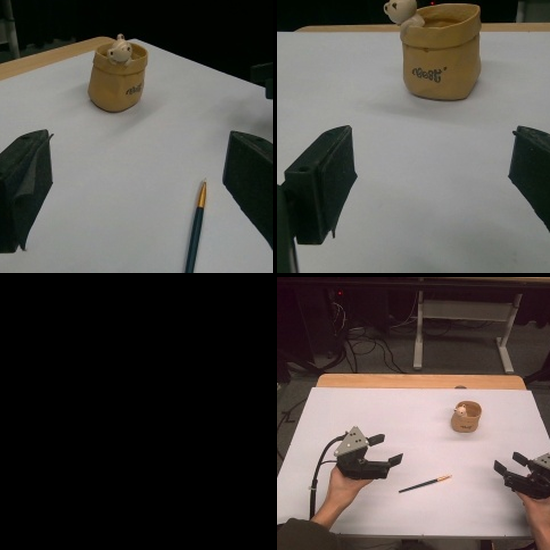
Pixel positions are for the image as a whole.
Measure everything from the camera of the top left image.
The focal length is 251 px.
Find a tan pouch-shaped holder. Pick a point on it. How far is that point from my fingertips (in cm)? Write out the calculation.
Where the fingertips would meet: pixel (135, 151), depth ~ 11.4 cm
Tan pouch-shaped holder: pixel (118, 80), depth ~ 33.6 cm
Forward = object depth - fingertip depth = 33.6 - 11.4 = 22.2 cm
Right of the fingertips ~ -0.4 cm
Down from the fingertips ~ -8.1 cm
Total distance = sqrt(forward**2 + right**2 + down**2) = sqrt(22.2**2 + (-0.4)**2 + (-8.1)**2) = 23.6 cm
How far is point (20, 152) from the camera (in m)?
0.079
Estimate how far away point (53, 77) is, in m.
0.437
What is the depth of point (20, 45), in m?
1.726
